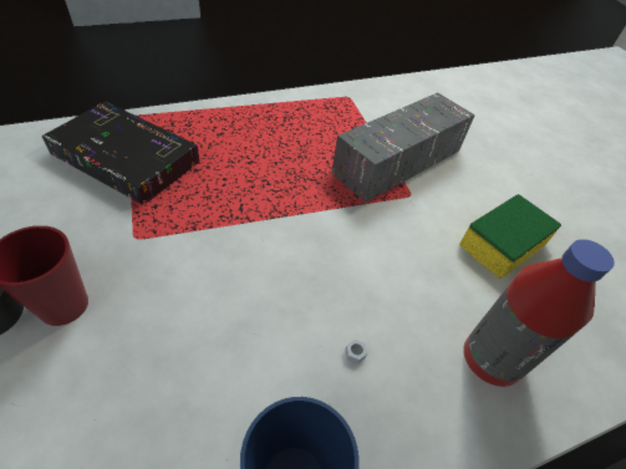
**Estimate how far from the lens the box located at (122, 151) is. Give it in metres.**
0.550 metres.

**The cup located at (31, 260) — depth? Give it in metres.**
0.402 metres.

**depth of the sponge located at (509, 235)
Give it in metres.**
0.495 metres.

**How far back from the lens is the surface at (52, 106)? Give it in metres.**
1.907 metres.

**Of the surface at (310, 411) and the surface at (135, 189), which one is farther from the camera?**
The surface at (135, 189).

